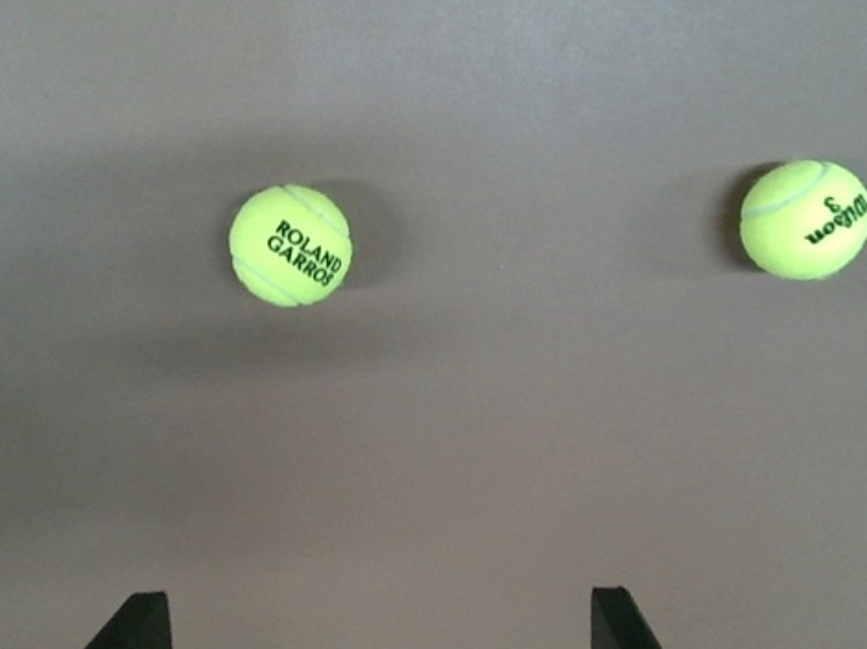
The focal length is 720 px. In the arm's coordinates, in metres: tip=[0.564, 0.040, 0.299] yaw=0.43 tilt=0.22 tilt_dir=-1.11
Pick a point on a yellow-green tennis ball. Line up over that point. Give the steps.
Yellow-green tennis ball: pixel (807, 214)
Spot straight below the gripper: (402, 278)
Error right in the picture ≈ 0.222 m
Error up in the picture ≈ 0.047 m
Picture right, in the arm's axes = (cos(yaw), sin(yaw)) = (cos(0.43), sin(0.43)) = (0.909, 0.417)
Picture up, in the arm's axes = (-sin(yaw), cos(yaw)) = (-0.417, 0.909)
Move = error right × picture right + error up × picture up = 0.222 × (0.909, 0.417) + 0.047 × (-0.417, 0.909) = (0.182, 0.135) m
Target = tip + move = (0.564, 0.040) + (0.182, 0.135) = (0.746, 0.175) m
Length of the move = √(0.182² + 0.135²) = 0.227 m
Lined up already (within 0.02 m)? 0.227 ≥ 0.02, so no
